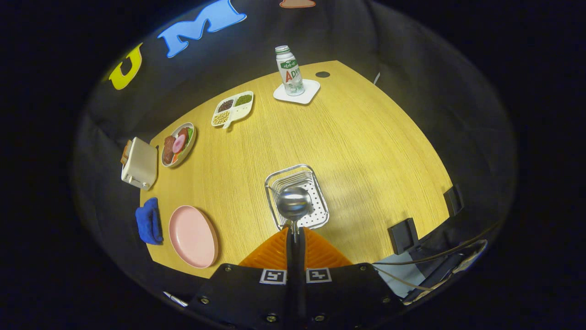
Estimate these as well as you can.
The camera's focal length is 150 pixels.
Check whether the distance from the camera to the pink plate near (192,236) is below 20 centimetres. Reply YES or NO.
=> NO
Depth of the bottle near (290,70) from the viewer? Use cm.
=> The estimated depth of the bottle near (290,70) from the camera is 31.5 centimetres.
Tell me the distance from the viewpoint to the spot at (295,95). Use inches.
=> In camera coordinates, the spot at (295,95) has a depth of 16.0 inches.
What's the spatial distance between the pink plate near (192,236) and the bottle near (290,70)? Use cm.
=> distance from the pink plate near (192,236) to the bottle near (290,70) is roughly 57.5 centimetres
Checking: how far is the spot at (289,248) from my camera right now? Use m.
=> From the lens, the spot at (289,248) is about 0.101 metres away.
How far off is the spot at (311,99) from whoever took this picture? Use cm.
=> Along the camera's viewing axis, the spot at (311,99) is 39.7 centimetres out.
